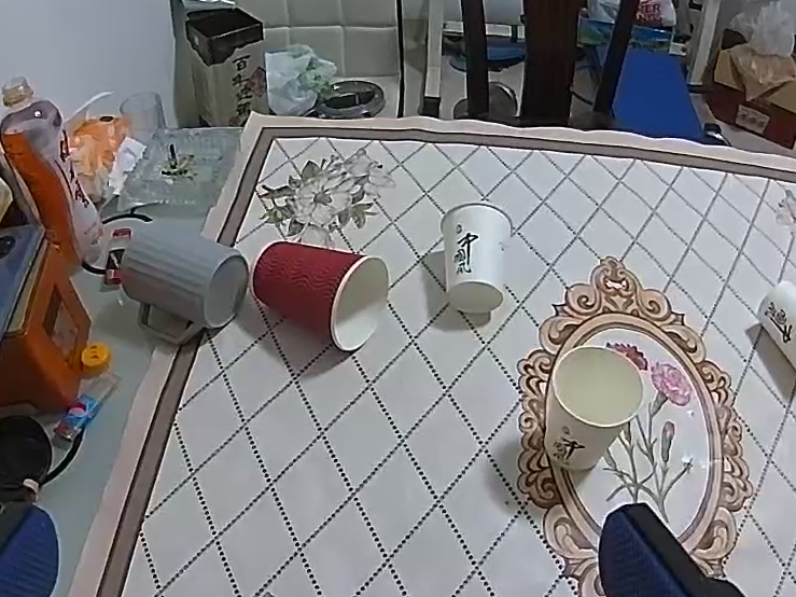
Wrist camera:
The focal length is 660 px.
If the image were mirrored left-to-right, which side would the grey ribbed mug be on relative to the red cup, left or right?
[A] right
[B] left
[A]
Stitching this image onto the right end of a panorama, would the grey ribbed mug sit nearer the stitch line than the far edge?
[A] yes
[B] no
[A]
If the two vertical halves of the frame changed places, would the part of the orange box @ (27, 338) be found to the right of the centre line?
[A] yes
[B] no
[A]
